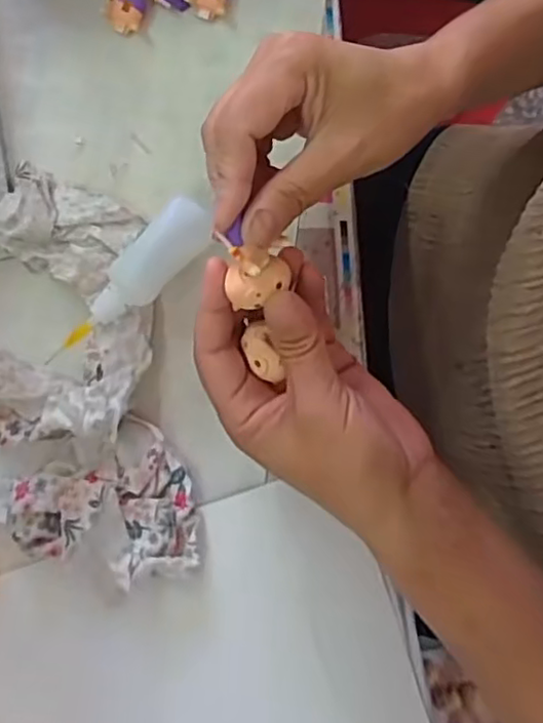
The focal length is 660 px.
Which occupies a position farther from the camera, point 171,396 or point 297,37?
point 171,396

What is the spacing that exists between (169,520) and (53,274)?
0.147 metres

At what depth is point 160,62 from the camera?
0.377 metres

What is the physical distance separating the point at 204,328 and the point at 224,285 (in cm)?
2.3

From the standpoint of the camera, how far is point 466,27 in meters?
0.304

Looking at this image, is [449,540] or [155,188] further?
[155,188]

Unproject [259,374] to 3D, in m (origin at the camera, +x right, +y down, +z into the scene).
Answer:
(-0.008, 0.003, 0.328)

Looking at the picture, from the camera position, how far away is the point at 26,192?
0.360 meters

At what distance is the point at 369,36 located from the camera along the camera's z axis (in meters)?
0.699

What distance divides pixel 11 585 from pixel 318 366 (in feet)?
0.698

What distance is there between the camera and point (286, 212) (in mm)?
278

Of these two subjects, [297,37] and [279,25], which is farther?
[279,25]

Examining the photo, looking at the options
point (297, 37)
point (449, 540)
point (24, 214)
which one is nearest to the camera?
point (297, 37)

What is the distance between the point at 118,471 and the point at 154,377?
0.053 meters

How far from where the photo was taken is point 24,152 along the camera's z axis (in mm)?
371

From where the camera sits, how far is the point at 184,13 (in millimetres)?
372

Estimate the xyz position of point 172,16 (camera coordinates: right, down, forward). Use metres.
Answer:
(-0.062, -0.216, 0.372)

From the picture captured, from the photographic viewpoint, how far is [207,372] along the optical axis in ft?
1.046

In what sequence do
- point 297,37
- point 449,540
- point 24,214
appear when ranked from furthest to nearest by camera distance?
point 24,214 → point 449,540 → point 297,37

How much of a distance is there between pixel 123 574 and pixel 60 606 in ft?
0.156

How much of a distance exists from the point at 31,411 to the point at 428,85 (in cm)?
26.9

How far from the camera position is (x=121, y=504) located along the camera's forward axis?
37.1 cm

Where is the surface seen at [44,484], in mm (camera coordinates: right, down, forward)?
(-124, 62, 368)
